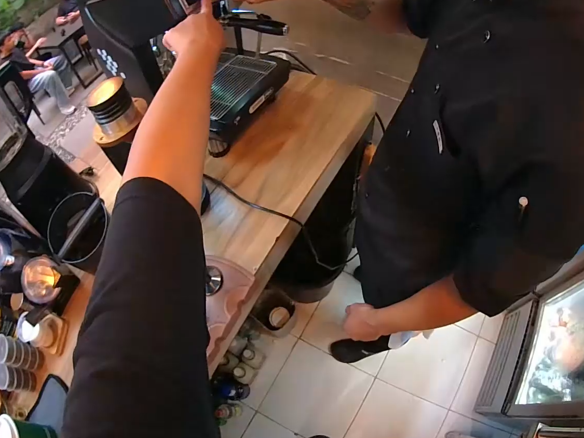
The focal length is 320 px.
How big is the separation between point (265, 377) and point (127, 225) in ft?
4.21

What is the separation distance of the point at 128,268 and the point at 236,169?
1.949 feet

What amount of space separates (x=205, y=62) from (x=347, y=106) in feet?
1.94

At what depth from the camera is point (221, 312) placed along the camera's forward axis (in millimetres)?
583

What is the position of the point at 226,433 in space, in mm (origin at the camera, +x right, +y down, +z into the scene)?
(-311, 927, 1157)

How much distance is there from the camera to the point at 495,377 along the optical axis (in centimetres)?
108.2

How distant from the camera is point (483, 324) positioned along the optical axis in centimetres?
134.4

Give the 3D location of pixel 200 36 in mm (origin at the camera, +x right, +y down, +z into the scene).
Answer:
(-125, -244, 364)

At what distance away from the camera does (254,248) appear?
655 mm

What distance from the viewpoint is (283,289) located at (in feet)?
4.76

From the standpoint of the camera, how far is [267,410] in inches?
48.33

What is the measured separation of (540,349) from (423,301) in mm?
976

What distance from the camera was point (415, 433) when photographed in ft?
3.62

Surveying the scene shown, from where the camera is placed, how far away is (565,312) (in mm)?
898

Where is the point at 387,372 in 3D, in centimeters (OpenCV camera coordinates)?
(41.9, 68.5, 127.2)

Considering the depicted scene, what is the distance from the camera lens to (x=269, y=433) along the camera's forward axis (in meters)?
1.17

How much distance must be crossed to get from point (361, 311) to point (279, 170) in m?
0.38

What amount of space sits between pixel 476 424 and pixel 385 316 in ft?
3.72
